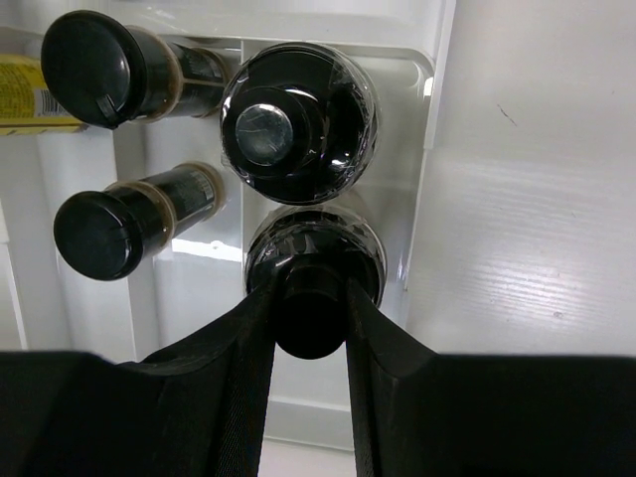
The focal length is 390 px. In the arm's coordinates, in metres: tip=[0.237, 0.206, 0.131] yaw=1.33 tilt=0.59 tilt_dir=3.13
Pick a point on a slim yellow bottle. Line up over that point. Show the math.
Slim yellow bottle: pixel (30, 109)
Going straight down, the gripper lands at: (311, 285)
Error right in the image ≈ -0.161 m
Error up in the image ≈ 0.064 m
Image right, in the arm's axes = (cos(yaw), sin(yaw)) = (cos(1.33), sin(1.33)) = (0.238, 0.971)
Image up, in the arm's axes = (-sin(yaw), cos(yaw)) = (-0.971, 0.238)
Move = error right × image right + error up × image up = -0.161 × (0.238, 0.971) + 0.064 × (-0.971, 0.238) = (-0.100, -0.141) m
Goal = tip + move = (0.237, 0.206) + (-0.100, -0.141) = (0.137, 0.065) m
Distance to move = √((-0.100)² + (-0.141)²) = 0.173 m
Lined up already (within 0.02 m)? 0.173 ≥ 0.02, so no
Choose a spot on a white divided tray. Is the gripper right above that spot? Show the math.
White divided tray: pixel (122, 320)
Going straight down, the gripper lands at: (311, 285)
Error right in the image ≈ -0.175 m
Error up in the image ≈ -0.094 m
Image right, in the arm's axes = (cos(yaw), sin(yaw)) = (cos(1.33), sin(1.33)) = (0.238, 0.971)
Image up, in the arm's axes = (-sin(yaw), cos(yaw)) = (-0.971, 0.238)
Move = error right × image right + error up × image up = -0.175 × (0.238, 0.971) + (-0.094) × (-0.971, 0.238) = (0.050, -0.192) m
Goal = tip + move = (0.237, 0.206) + (0.050, -0.192) = (0.287, 0.014) m
Distance to move = √(0.050² + (-0.192)²) = 0.198 m
Lined up (within 0.02 m)? 0.198 ≥ 0.02, so no
